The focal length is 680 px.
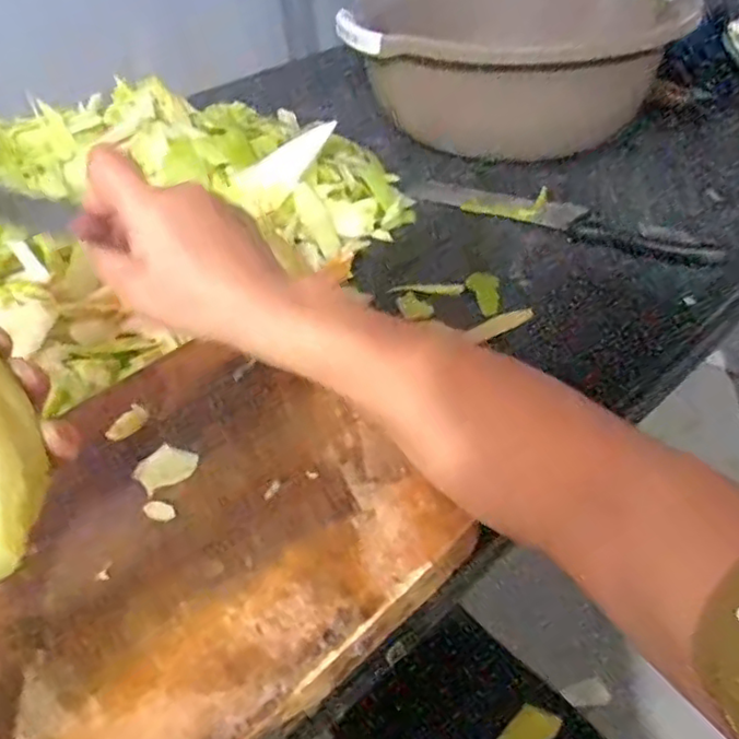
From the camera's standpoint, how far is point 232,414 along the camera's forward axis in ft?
1.34

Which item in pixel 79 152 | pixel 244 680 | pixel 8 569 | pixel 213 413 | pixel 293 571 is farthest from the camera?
pixel 79 152

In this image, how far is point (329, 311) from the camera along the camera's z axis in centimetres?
34.2

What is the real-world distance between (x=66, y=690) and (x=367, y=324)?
215mm

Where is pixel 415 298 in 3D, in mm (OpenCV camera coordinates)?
(36, -55, 543)

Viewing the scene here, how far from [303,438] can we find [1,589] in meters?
0.17

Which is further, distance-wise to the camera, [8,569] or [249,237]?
[249,237]

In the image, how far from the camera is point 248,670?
0.951 ft

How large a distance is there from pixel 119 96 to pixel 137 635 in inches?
22.71

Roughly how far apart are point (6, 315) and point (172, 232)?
8.80 inches

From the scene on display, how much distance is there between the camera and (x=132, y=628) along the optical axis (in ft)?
1.01

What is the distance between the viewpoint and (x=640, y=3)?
2.628 feet

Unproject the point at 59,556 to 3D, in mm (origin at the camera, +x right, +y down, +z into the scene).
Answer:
(-156, 95, 339)

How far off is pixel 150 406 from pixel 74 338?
0.404ft

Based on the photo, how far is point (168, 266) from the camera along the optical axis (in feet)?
1.08

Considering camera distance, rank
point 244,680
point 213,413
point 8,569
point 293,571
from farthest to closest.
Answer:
point 213,413 → point 293,571 → point 244,680 → point 8,569

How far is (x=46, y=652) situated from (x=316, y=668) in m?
0.12

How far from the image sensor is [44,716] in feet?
0.92

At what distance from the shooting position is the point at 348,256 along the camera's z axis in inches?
22.97

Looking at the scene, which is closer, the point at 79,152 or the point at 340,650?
the point at 340,650

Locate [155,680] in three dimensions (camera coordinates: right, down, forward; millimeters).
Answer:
(-93, 135, 288)

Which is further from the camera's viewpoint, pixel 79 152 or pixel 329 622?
pixel 79 152

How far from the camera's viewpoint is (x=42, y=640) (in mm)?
304
